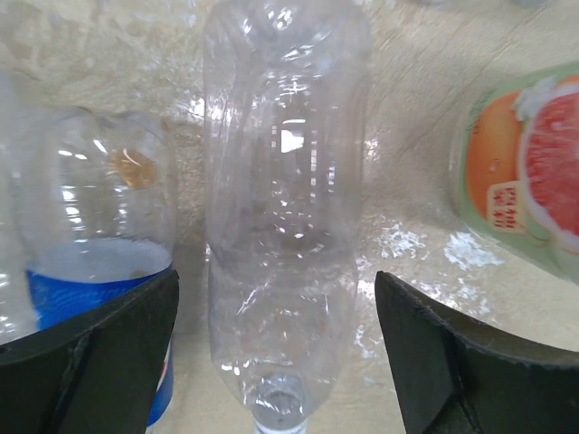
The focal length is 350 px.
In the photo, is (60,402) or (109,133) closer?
(60,402)

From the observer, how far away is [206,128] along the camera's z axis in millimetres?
178

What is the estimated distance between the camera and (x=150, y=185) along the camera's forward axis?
0.494ft

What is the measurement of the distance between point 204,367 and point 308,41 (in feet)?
0.62

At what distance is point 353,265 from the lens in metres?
0.19

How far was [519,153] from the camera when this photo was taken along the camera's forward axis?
0.12 metres

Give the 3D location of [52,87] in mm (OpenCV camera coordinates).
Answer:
(-121, -66, 174)

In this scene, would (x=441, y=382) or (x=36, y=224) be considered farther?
(x=36, y=224)

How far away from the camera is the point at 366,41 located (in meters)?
0.17

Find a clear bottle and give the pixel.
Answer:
(285, 208)

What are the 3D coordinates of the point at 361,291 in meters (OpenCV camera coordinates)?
(0.037, 0.040, 0.197)

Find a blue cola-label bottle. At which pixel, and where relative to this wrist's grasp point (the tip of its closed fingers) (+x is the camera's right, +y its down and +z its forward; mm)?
(86, 271), offset (-75, -4, -10)

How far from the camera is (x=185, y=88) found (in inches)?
6.83

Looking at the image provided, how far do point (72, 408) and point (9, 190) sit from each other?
0.357ft

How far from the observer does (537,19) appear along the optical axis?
6.52 inches

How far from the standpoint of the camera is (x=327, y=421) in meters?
0.22

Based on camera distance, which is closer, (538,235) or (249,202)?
(538,235)

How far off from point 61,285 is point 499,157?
17.9 cm

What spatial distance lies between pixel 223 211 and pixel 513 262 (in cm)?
16.0
